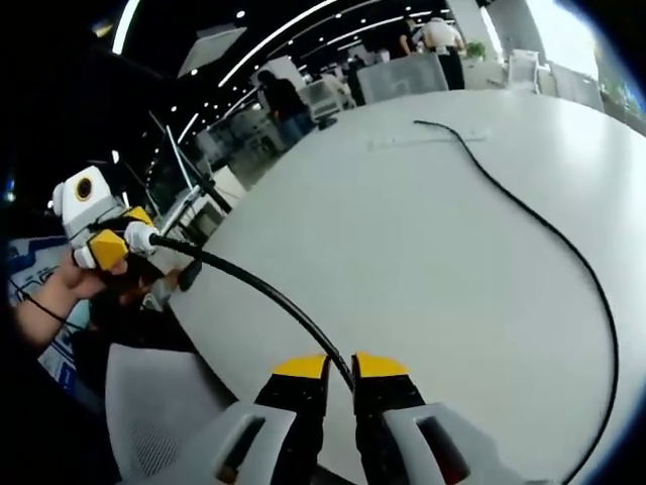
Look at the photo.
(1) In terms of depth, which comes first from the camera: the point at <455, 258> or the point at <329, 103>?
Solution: point at <455, 258>
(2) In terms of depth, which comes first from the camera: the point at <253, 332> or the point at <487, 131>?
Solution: point at <253, 332>
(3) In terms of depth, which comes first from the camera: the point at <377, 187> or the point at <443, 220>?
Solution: point at <443, 220>
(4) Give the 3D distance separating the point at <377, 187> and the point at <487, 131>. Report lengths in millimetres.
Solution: 317
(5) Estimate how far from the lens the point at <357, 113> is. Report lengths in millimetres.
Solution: 858
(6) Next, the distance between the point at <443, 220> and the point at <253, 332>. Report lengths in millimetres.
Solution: 302
